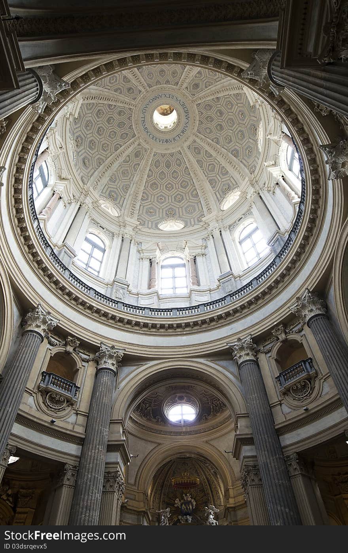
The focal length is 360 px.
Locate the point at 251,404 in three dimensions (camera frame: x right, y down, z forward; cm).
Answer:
(298, 495, 1392)

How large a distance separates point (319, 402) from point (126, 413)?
7.97 metres

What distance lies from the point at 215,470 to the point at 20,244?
16.3 metres

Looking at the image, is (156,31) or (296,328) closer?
(156,31)

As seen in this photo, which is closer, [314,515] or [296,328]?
[314,515]

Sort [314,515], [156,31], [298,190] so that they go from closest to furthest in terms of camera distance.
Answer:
[156,31] < [314,515] < [298,190]

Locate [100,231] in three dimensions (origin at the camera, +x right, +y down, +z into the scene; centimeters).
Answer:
(-492, -301, 2419)

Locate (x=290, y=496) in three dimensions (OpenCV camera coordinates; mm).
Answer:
(3608, 6841, 11211)

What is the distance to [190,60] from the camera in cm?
1038

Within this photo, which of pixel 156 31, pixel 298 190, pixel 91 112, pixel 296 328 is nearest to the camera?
pixel 156 31

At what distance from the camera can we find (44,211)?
63.7 feet

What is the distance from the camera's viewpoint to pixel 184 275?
78.4 ft

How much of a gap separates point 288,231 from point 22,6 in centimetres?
1522

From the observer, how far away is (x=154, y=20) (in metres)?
7.32

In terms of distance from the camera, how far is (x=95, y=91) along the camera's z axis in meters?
25.2

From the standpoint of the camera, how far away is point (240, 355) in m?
15.9

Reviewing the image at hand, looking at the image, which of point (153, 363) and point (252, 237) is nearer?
point (153, 363)

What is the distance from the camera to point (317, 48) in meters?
6.13

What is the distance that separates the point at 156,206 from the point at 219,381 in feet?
55.4

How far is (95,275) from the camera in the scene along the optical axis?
812 inches

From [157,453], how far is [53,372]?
343 inches

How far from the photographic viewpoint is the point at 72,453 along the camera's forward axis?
41.8 feet

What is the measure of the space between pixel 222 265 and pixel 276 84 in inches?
565
